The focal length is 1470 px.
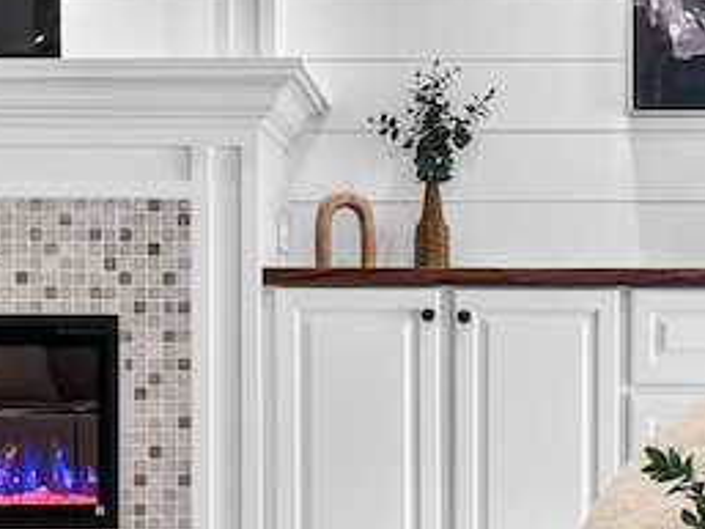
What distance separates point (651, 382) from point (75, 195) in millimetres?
1463

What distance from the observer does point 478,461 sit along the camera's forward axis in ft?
11.7

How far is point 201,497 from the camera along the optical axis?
3.53 m

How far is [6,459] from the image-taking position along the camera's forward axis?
361cm

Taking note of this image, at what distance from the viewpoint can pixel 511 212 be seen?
160 inches

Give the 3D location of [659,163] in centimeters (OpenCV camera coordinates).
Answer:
(85, -28, 406)

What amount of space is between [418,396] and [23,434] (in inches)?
38.2

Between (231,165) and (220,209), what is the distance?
11 cm

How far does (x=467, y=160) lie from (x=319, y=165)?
1.35 ft

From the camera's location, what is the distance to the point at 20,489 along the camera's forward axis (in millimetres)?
3593

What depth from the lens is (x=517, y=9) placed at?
409cm

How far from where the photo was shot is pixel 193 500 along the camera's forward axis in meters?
3.53

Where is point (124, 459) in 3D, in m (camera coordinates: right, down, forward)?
(-0.55, 0.47, 3.55)

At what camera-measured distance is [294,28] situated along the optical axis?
162 inches

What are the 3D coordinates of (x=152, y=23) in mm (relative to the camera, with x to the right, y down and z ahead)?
(-556, -670, 4149)

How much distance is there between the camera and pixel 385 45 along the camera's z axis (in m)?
4.09

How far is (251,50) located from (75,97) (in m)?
0.56

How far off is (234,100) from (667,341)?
1.20m
